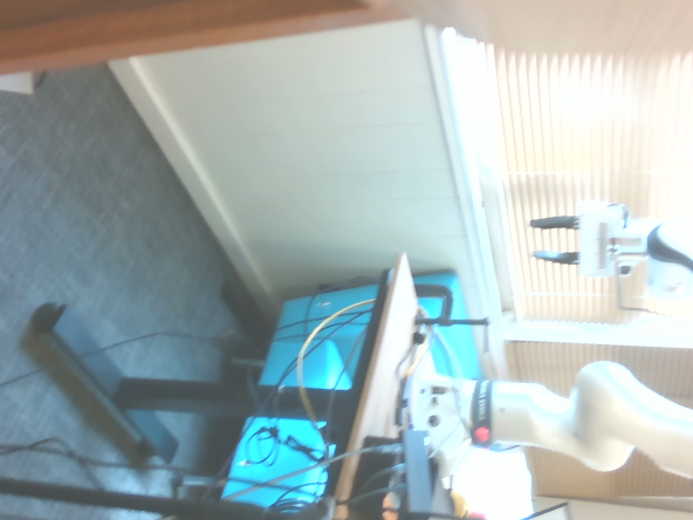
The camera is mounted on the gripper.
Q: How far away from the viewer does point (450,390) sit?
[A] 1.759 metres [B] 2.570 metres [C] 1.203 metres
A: [A]
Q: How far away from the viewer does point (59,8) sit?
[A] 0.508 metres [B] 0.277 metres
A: [A]
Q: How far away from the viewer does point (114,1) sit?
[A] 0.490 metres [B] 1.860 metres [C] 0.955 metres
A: [A]
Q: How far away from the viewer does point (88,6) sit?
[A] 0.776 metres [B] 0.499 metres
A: [B]
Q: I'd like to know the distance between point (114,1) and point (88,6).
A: 0.023 metres.
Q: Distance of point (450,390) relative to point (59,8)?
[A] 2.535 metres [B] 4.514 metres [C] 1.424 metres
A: [C]
